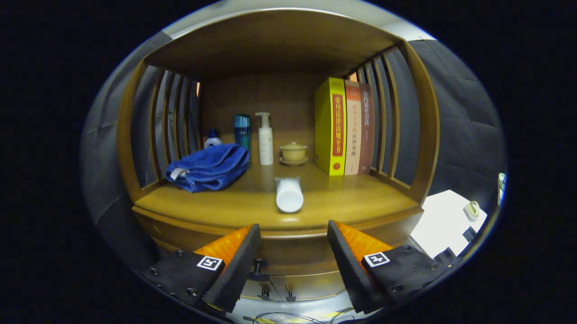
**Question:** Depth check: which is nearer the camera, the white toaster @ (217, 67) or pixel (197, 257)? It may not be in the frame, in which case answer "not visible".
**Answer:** not visible

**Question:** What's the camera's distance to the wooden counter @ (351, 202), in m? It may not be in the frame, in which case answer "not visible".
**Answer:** 0.217 m

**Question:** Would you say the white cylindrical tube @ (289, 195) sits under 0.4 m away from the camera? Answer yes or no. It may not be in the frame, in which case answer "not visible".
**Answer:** yes

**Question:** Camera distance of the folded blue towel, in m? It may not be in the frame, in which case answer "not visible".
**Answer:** 0.265 m

